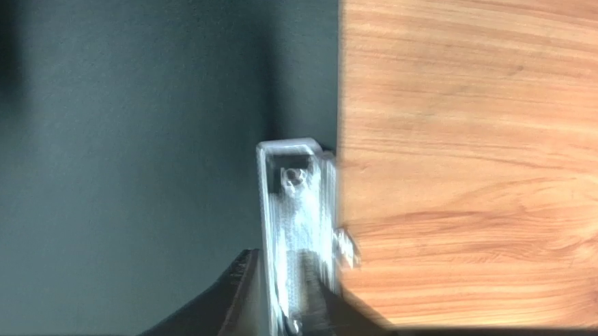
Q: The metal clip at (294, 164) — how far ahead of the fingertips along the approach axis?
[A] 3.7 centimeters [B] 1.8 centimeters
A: A
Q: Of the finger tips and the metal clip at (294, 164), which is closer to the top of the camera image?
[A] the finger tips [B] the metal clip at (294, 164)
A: B
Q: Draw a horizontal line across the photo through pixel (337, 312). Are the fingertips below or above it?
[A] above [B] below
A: A
